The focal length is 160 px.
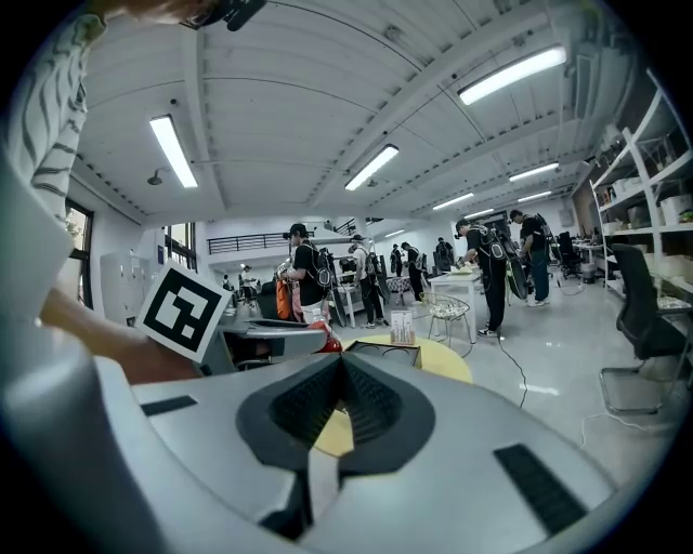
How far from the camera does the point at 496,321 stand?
154.5cm

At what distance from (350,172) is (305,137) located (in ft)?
3.363

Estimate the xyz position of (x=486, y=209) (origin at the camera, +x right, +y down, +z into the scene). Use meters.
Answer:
(4.305, -1.988, 3.919)

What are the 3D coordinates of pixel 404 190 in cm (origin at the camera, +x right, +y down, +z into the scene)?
(139.5, -199.8, 356.6)

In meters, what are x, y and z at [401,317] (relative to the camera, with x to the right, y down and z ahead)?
(0.236, 0.188, 0.672)

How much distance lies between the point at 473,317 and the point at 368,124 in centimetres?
264.5

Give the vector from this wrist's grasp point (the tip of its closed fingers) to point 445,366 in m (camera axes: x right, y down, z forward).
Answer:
(0.326, 0.244, 0.332)

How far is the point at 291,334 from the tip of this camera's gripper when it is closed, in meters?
0.075

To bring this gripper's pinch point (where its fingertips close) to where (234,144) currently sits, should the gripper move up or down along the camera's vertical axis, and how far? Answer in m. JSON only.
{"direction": "up", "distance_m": 1.716}

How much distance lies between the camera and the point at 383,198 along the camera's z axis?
4.131 m

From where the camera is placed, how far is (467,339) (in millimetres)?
1679

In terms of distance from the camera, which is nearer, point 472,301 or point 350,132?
point 472,301

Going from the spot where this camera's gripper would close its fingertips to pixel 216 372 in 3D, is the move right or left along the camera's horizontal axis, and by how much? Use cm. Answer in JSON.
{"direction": "left", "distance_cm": 10.3}

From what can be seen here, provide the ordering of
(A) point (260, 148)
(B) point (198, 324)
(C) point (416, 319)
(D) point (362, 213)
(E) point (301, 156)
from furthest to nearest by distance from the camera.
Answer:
(D) point (362, 213)
(C) point (416, 319)
(E) point (301, 156)
(A) point (260, 148)
(B) point (198, 324)

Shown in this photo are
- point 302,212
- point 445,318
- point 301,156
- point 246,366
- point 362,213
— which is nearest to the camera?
point 246,366

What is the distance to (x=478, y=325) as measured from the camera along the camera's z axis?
1.923 meters

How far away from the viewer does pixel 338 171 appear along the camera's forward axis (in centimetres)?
242.1

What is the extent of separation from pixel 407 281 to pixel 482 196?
11.585 feet

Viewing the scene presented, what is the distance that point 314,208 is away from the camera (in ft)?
12.399

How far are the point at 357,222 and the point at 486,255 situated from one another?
3.288 metres

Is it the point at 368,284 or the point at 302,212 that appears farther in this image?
the point at 302,212

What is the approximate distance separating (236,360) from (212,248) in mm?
6780

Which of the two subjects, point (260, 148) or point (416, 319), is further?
point (416, 319)

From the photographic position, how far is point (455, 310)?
1.532 meters

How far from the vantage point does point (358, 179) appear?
2426 millimetres

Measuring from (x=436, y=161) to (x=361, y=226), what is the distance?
2.384 m

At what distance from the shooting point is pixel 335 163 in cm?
243.7
